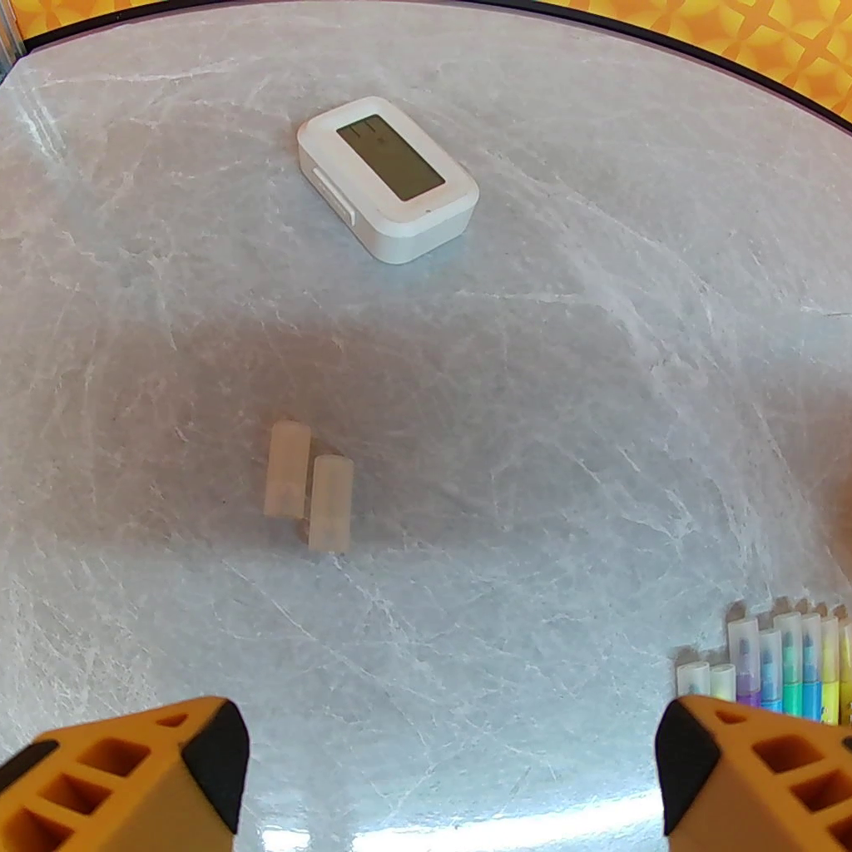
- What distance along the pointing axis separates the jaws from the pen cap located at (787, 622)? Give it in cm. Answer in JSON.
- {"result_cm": 9.6}
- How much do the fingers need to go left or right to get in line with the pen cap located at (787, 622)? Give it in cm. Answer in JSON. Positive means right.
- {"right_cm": 18.6}
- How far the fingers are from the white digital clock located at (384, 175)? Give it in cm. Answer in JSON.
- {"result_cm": 21.5}
